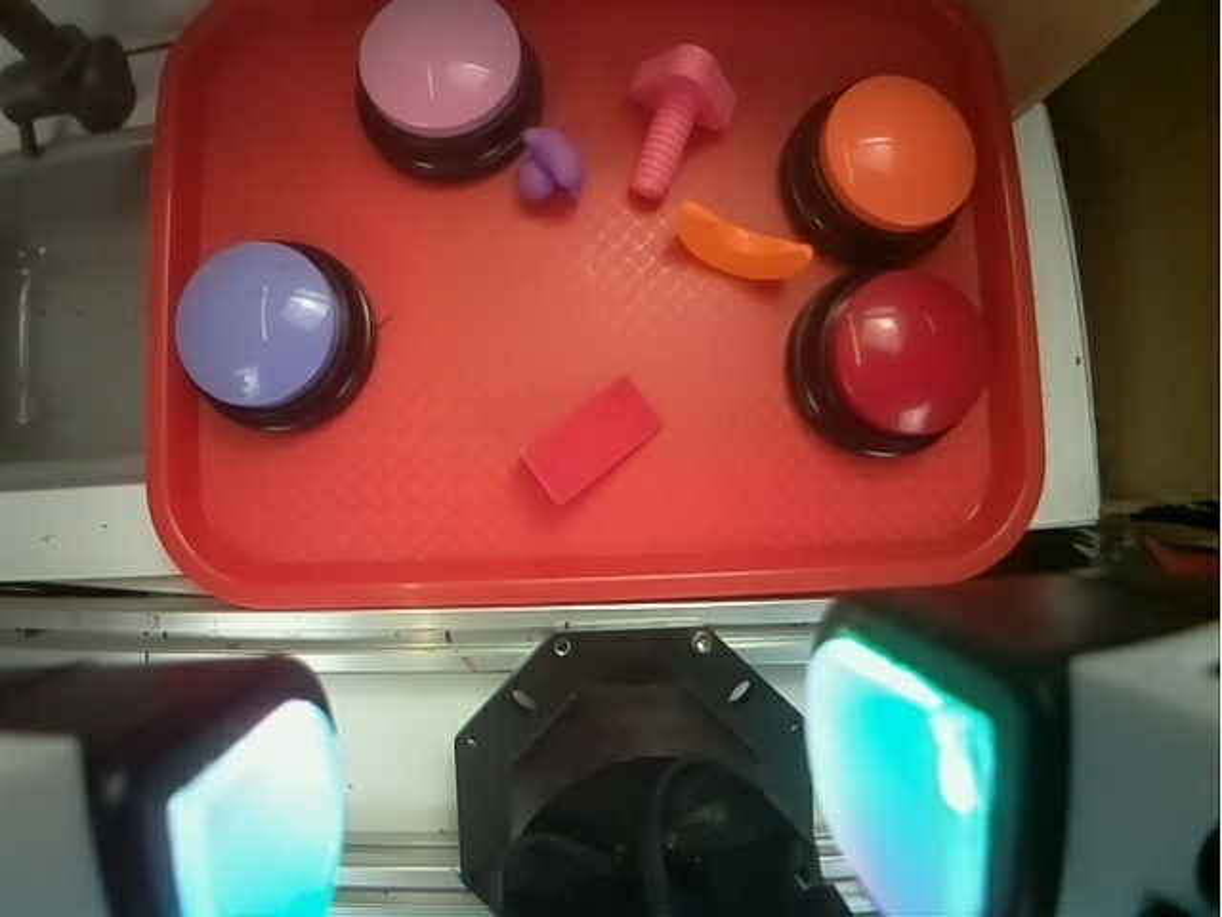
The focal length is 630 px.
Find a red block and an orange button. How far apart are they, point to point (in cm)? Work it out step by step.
Red block: pixel (590, 440), depth ≈ 28.0 cm
Orange button: pixel (898, 153), depth ≈ 26.0 cm
Offset across the image ≈ 18.0 cm
Depth offset = 28.0 - 26.0 = 2.0 cm
Total distance = √(offset across the image² + depth offset²) = √(18.0² + 2.0²) = 18.1 cm
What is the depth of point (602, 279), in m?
0.289
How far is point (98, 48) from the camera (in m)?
0.274
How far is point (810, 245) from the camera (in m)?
0.290
